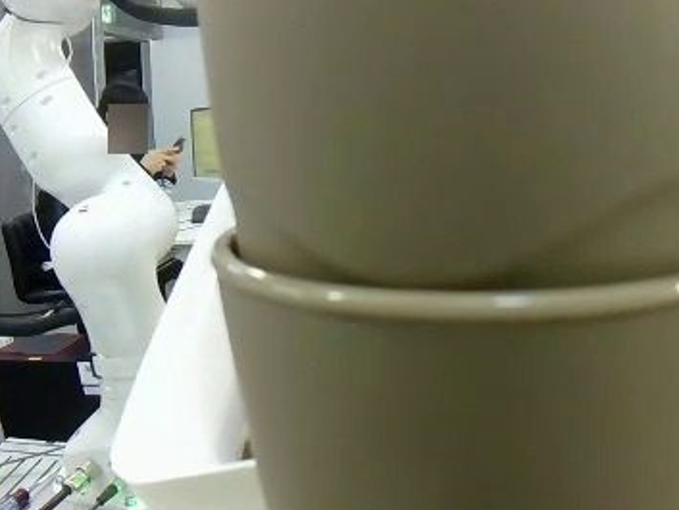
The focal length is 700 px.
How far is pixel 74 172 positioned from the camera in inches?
30.94

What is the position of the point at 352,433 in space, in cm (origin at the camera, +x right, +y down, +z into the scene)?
(0.1, 1.9, 7.1)

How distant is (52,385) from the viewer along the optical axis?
2.177 m

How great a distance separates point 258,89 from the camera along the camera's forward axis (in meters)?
0.069

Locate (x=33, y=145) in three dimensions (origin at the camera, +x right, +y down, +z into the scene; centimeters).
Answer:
(-37.1, -13.3, 77.1)

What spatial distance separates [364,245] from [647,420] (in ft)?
0.112

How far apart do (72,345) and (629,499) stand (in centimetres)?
251.5

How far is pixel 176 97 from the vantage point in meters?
5.606

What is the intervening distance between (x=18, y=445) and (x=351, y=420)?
1131 millimetres

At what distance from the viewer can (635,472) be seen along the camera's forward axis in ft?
0.218

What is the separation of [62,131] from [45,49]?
0.354 feet

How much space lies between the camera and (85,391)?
216.6cm

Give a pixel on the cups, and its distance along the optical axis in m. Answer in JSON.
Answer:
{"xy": [483, 378], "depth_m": 0.063}

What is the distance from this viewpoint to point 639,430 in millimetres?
65

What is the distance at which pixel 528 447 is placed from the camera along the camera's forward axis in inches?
2.55
